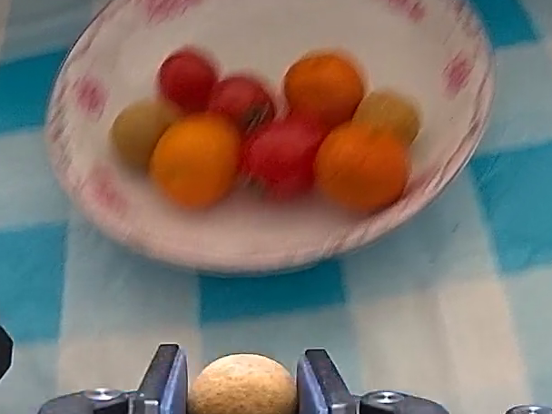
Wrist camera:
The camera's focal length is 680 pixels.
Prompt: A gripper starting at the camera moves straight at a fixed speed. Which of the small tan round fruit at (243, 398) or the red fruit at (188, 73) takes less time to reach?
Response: the small tan round fruit

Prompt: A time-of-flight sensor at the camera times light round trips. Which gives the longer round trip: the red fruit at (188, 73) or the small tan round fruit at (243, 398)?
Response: the red fruit

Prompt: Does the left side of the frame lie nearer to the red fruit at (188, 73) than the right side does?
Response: yes

